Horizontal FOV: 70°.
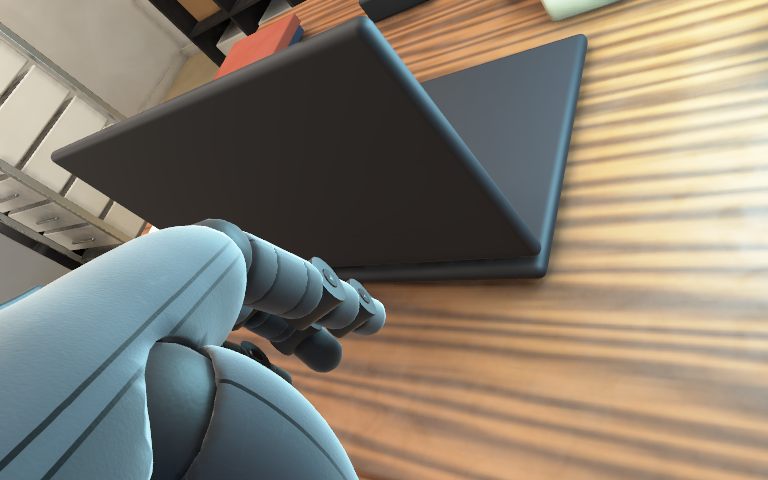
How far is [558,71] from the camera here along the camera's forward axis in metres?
0.582

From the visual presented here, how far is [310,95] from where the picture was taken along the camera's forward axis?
0.368 m

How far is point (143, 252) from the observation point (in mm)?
102

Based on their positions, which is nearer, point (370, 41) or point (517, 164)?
point (370, 41)

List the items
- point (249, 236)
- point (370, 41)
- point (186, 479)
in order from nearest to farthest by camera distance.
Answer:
point (186, 479)
point (249, 236)
point (370, 41)

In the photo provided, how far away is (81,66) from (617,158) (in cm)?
415.9

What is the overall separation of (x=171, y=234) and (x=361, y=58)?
238mm

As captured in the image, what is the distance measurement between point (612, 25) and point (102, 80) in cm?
407.8

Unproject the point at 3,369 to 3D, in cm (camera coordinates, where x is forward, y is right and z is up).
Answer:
(6.3, -4.4, -1.5)

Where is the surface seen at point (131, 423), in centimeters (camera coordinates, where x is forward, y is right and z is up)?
(7.0, -3.2, -2.3)

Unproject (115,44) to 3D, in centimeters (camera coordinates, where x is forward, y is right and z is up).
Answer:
(397.4, -194.4, 141.6)

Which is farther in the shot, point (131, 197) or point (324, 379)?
point (131, 197)

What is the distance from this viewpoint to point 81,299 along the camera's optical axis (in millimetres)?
81

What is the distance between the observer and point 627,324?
0.414 metres

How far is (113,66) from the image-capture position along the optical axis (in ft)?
12.965

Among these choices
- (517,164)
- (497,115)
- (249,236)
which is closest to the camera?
(249,236)

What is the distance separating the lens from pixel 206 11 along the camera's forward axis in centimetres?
300.9

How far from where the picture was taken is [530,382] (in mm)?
434

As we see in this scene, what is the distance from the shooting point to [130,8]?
13.384ft

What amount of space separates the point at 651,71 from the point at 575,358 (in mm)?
298

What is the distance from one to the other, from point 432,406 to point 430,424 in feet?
0.051

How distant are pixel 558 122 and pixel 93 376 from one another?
0.534 meters

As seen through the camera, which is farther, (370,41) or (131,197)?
(131,197)
